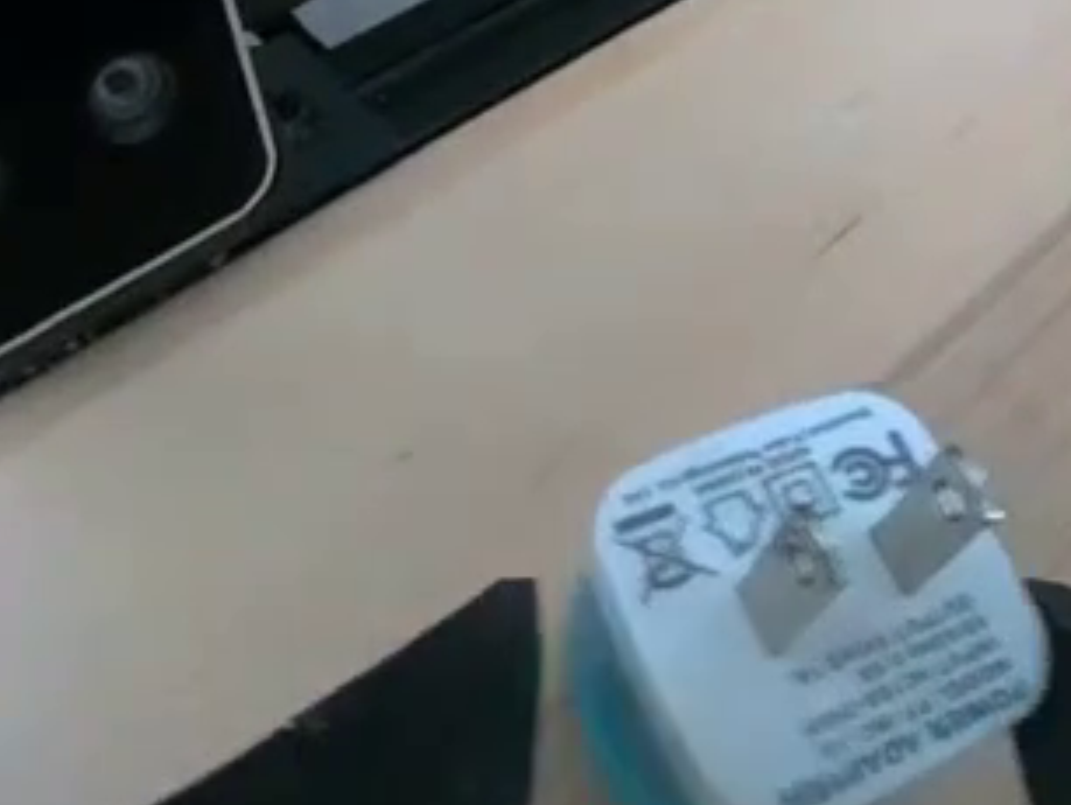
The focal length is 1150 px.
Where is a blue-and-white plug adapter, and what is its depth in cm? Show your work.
Pixel: (806, 631)
Opposite edges: (697, 437), (879, 800)
Size in the image = sqrt((879 - 697)**2 + (800 - 437)**2) = 406 px
Real size ~ 3.3 cm
Depth = focal length * real size / size in the image = 1150 * 3.3 / 406 = 9.3 cm
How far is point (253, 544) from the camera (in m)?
0.126
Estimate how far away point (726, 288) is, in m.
0.152
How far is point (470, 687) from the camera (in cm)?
8.1
